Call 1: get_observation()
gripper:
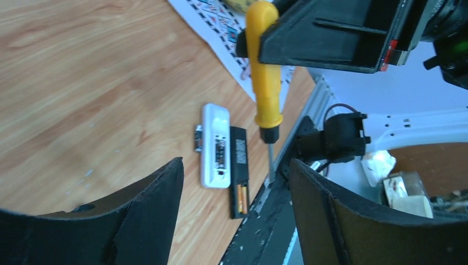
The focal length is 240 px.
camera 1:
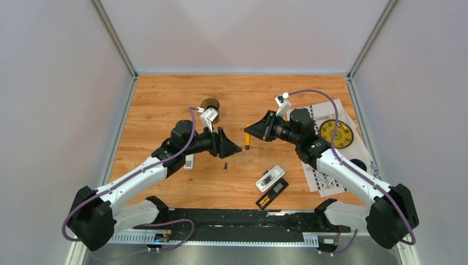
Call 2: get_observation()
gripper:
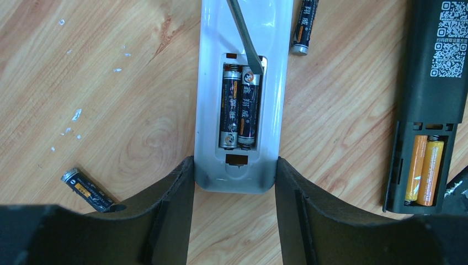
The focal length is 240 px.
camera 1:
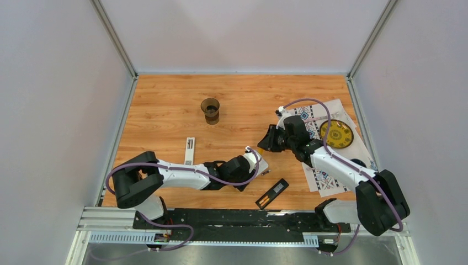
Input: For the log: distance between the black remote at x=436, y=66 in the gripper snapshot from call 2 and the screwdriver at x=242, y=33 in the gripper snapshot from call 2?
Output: 112 millimetres
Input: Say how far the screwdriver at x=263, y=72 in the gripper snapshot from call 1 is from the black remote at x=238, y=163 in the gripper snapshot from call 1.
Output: 272 millimetres
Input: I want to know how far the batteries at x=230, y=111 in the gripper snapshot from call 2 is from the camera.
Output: 129 millimetres
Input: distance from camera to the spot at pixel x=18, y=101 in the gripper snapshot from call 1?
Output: 233 millimetres
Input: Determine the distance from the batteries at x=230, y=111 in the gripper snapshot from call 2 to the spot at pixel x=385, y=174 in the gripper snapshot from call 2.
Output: 114 millimetres
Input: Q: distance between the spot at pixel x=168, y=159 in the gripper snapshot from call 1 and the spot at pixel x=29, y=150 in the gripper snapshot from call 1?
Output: 146 millimetres
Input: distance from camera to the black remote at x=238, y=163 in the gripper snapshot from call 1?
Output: 394 millimetres
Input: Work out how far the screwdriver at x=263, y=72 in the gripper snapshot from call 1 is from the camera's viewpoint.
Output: 135 millimetres
